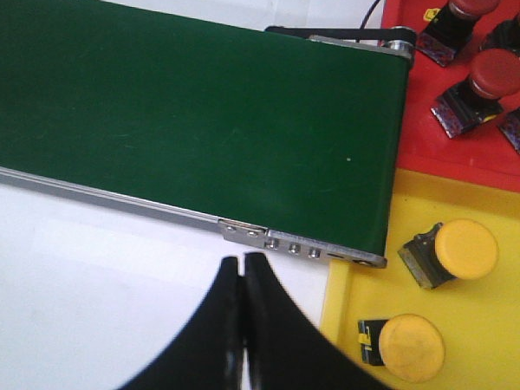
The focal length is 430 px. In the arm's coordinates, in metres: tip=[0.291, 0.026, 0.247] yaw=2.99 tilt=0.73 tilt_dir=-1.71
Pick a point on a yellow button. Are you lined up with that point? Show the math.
Yellow button: at (466, 250)
Spot straight below the gripper: (253, 318)
Offset right in the picture ≈ 0.134 m
Offset up in the picture ≈ 0.039 m
Picture right, in the arm's axes = (cos(yaw), sin(yaw)) = (cos(2.99), sin(2.99)) = (-0.989, 0.151)
Picture up, in the arm's axes = (-sin(yaw), cos(yaw)) = (-0.151, -0.989)
Move = offset right × picture right + offset up × picture up = 0.134 × (-0.989, 0.151) + 0.039 × (-0.151, -0.989) = (-0.138, -0.018) m
Goal = tip + move = (0.291, 0.026) + (-0.138, -0.018) = (0.153, 0.008) m
Distance to move = √((-0.138)² + (-0.018)²) = 0.139 m
Lined up (within 0.02 m)? 0.139 ≥ 0.02, so no
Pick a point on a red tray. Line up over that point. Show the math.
Red tray: at (480, 156)
Spot straight below the gripper: (253, 318)
Offset right in the picture ≈ 0.194 m
Offset up in the picture ≈ 0.130 m
Picture right, in the arm's axes = (cos(yaw), sin(yaw)) = (cos(2.99), sin(2.99)) = (-0.989, 0.151)
Picture up, in the arm's axes = (-sin(yaw), cos(yaw)) = (-0.151, -0.989)
Move = offset right × picture right + offset up × picture up = 0.194 × (-0.989, 0.151) + 0.130 × (-0.151, -0.989) = (-0.211, -0.099) m
Goal = tip + move = (0.291, 0.026) + (-0.211, -0.099) = (0.080, -0.073) m
Distance to move = √((-0.211)² + (-0.099)²) = 0.233 m
Lined up before the move (within 0.02 m)? 0.233 ≥ 0.02, so no
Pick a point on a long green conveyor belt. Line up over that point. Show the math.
Long green conveyor belt: at (201, 119)
Spot straight below the gripper: (253, 318)
Offset right in the picture ≈ -0.035 m
Offset up in the picture ≈ 0.137 m
Picture right, in the arm's axes = (cos(yaw), sin(yaw)) = (cos(2.99), sin(2.99)) = (-0.989, 0.151)
Picture up, in the arm's axes = (-sin(yaw), cos(yaw)) = (-0.151, -0.989)
Move = offset right × picture right + offset up × picture up = -0.035 × (-0.989, 0.151) + 0.137 × (-0.151, -0.989) = (0.014, -0.141) m
Goal = tip + move = (0.291, 0.026) + (0.014, -0.141) = (0.305, -0.115) m
Distance to move = √(0.014² + (-0.141)²) = 0.142 m
Lined up before the move (within 0.02 m)? 0.142 ≥ 0.02, so no
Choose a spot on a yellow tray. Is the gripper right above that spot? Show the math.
Yellow tray: at (474, 314)
Spot straight below the gripper: (253, 318)
Offset right in the picture ≈ 0.166 m
Offset up in the picture ≈ 0.005 m
Picture right, in the arm's axes = (cos(yaw), sin(yaw)) = (cos(2.99), sin(2.99)) = (-0.989, 0.151)
Picture up, in the arm's axes = (-sin(yaw), cos(yaw)) = (-0.151, -0.989)
Move = offset right × picture right + offset up × picture up = 0.166 × (-0.989, 0.151) + 0.005 × (-0.151, -0.989) = (-0.165, 0.020) m
Goal = tip + move = (0.291, 0.026) + (-0.165, 0.020) = (0.126, 0.046) m
Distance to move = √((-0.165)² + 0.020²) = 0.166 m
Lined up (within 0.02 m)? 0.166 ≥ 0.02, so no
